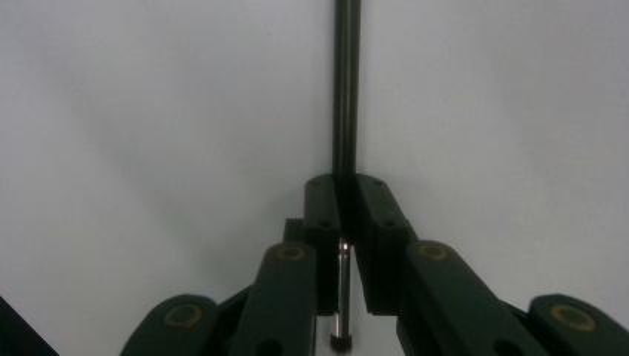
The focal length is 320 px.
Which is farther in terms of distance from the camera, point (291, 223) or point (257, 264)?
point (257, 264)

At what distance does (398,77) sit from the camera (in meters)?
0.094

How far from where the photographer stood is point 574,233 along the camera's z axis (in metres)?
0.105

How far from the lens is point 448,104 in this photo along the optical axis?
0.095m

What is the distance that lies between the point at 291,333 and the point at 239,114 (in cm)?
6.8

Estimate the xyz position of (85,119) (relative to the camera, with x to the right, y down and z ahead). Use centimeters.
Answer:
(-7.0, -1.8, 9.8)

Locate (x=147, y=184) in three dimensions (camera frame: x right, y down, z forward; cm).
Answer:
(-5.3, 0.2, 10.3)

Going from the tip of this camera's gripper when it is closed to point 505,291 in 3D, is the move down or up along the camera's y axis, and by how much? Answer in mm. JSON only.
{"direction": "down", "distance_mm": 33}

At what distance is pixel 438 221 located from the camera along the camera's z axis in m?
0.105

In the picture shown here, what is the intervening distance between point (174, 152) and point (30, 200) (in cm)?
5.3

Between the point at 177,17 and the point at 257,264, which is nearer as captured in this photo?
the point at 177,17

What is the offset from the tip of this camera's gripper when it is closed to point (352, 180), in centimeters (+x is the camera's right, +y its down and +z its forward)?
(0.2, -0.6, -2.2)

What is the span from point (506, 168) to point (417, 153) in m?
0.029

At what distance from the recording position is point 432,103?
0.095m

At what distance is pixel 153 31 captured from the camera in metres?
0.091

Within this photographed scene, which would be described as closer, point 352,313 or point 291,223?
point 291,223

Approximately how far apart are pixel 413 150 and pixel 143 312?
11.0 cm

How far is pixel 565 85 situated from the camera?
0.307ft

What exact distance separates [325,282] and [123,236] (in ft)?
0.252

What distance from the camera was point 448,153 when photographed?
99mm

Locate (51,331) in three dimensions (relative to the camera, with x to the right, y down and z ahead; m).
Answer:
(-0.098, 0.057, 0.120)

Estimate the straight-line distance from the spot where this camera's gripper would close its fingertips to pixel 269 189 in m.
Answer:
0.025

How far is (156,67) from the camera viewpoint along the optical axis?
9.4cm

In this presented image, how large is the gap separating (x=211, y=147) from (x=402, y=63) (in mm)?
62

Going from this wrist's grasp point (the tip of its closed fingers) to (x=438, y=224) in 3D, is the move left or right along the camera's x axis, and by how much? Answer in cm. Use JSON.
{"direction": "right", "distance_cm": 3.2}
